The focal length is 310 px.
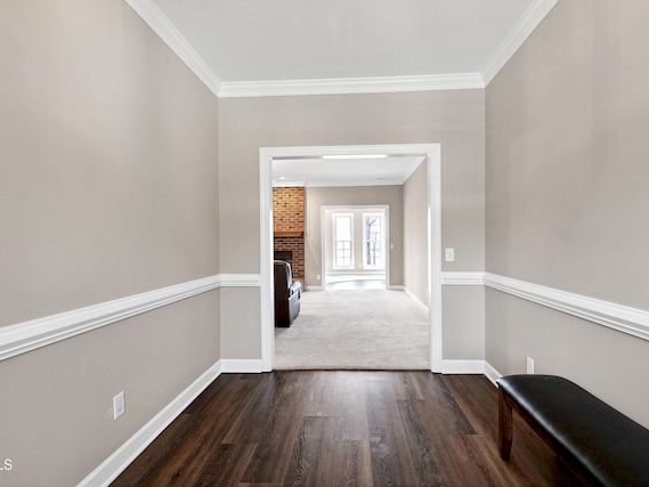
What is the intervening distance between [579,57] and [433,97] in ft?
4.45

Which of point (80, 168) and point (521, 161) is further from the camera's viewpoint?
point (521, 161)

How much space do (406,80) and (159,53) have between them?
6.52ft

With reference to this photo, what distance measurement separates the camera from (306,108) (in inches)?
117

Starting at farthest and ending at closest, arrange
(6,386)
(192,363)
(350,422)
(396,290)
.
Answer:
1. (396,290)
2. (192,363)
3. (350,422)
4. (6,386)

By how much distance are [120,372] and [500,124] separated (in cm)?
315

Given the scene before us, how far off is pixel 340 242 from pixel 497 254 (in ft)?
26.4

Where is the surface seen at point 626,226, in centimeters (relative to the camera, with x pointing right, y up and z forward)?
(133, 8, 130)

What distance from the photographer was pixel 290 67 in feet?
8.87

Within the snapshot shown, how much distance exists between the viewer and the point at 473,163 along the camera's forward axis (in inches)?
111

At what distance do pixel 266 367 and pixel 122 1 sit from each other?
2866mm

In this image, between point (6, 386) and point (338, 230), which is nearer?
point (6, 386)

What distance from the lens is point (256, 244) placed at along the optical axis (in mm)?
3032

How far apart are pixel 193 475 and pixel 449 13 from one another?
3.18 metres

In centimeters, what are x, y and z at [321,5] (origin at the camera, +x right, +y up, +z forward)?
(-2, 152, 199)

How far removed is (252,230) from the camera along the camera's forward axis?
3035mm

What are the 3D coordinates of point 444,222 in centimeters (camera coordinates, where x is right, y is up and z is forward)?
(113, 19, 287)

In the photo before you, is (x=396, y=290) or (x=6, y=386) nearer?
(x=6, y=386)

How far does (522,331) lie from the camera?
2203 mm

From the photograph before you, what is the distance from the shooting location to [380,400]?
7.86 feet

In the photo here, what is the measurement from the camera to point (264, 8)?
2034 millimetres

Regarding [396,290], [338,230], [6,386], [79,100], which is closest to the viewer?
[6,386]

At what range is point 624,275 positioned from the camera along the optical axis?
4.34 feet
